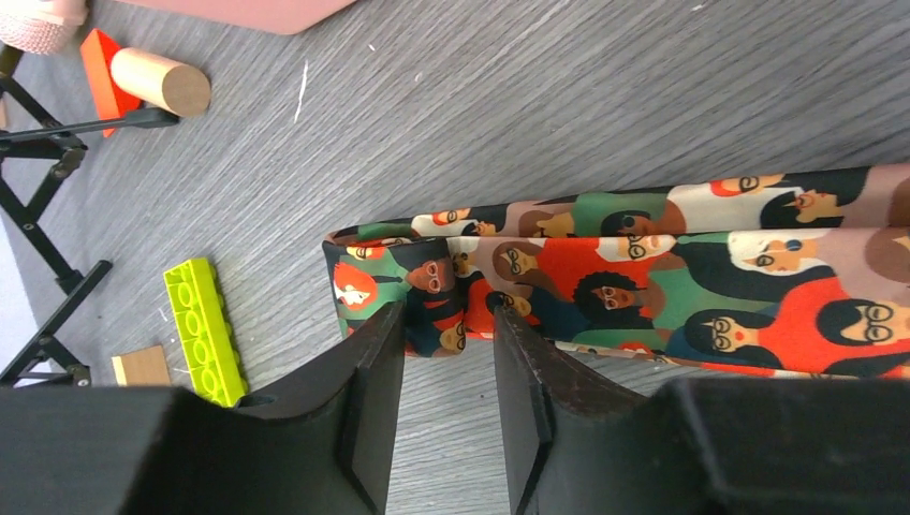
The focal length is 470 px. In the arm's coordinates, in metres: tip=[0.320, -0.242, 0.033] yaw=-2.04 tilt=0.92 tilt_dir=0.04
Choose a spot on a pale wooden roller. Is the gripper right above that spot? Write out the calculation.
Pale wooden roller: at (152, 77)
Spot straight below the gripper: (445, 315)
Gap right in the image ≈ -0.158 m
Gap up in the image ≈ 0.095 m
Image right, in the arm's axes = (cos(yaw), sin(yaw)) = (cos(-2.04), sin(-2.04)) = (-0.452, -0.892)
Image up, in the arm's axes = (-sin(yaw), cos(yaw)) = (0.892, -0.452)
Move = gap right × image right + gap up × image up = -0.158 × (-0.452, -0.892) + 0.095 × (0.892, -0.452) = (0.156, 0.098) m
Goal = tip + move = (0.320, -0.242) + (0.156, 0.098) = (0.476, -0.144) m
Length of the move = √(0.156² + 0.098²) = 0.184 m
Lined up (within 0.02 m)? 0.184 ≥ 0.02, so no
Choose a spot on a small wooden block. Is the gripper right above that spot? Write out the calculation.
Small wooden block: at (141, 367)
Spot straight below the gripper: (445, 315)
Gap right in the image ≈ -0.233 m
Gap up in the image ≈ -0.065 m
Image right, in the arm's axes = (cos(yaw), sin(yaw)) = (cos(-2.04), sin(-2.04)) = (-0.452, -0.892)
Image up, in the arm's axes = (-sin(yaw), cos(yaw)) = (0.892, -0.452)
Move = gap right × image right + gap up × image up = -0.233 × (-0.452, -0.892) + (-0.065) × (0.892, -0.452) = (0.047, 0.237) m
Goal = tip + move = (0.320, -0.242) + (0.047, 0.237) = (0.367, -0.005) m
Length of the move = √(0.047² + 0.237²) = 0.242 m
Lined up (within 0.02 m)? 0.242 ≥ 0.02, so no
